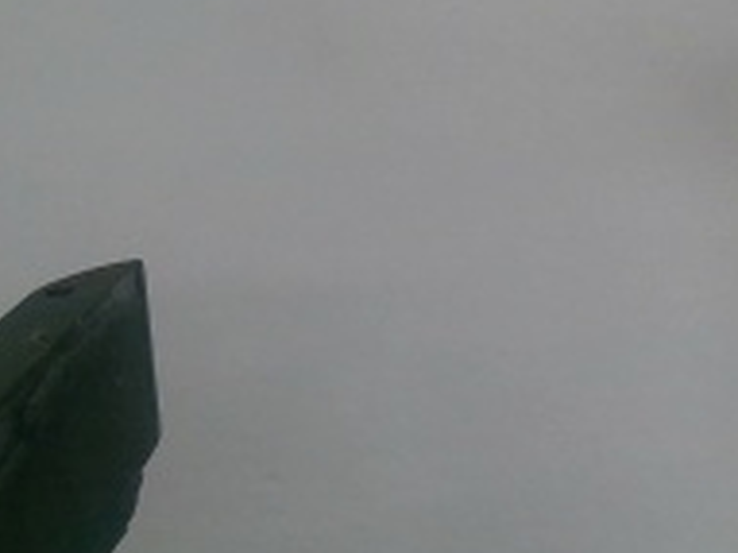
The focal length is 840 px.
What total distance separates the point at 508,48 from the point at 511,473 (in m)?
0.162

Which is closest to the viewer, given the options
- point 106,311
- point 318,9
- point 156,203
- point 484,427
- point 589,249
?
point 106,311

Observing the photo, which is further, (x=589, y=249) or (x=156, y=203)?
(x=589, y=249)

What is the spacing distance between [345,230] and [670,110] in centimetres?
13.4

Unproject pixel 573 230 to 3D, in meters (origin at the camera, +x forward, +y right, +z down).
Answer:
(0.225, 0.056, -0.013)

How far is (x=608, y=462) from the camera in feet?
0.580

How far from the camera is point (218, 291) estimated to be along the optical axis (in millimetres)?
187

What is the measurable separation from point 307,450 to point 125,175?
0.279 ft

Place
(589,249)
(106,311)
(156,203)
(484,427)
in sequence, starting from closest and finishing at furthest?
(106,311) → (484,427) → (156,203) → (589,249)

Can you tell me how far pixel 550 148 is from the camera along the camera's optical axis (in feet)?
0.816

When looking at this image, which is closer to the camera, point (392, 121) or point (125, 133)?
point (125, 133)

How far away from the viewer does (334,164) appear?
224mm

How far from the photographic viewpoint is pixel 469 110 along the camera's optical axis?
0.830ft

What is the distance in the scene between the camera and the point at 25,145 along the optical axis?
206 mm

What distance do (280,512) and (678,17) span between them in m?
0.261

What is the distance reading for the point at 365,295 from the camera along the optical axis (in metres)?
0.195

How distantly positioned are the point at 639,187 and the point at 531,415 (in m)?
0.097

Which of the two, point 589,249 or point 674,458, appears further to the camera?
point 589,249

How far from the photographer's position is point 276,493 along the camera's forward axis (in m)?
0.157

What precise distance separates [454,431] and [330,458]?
1.08 inches

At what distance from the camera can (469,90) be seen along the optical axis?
260mm

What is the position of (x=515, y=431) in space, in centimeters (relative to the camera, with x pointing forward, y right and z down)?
(17.7, 3.1, 3.3)

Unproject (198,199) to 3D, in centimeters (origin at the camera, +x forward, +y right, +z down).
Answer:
(20.5, -4.1, -1.9)
